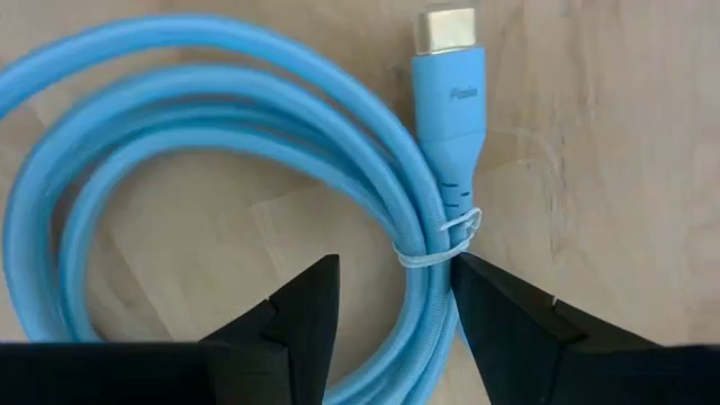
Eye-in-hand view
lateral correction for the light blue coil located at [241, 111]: left
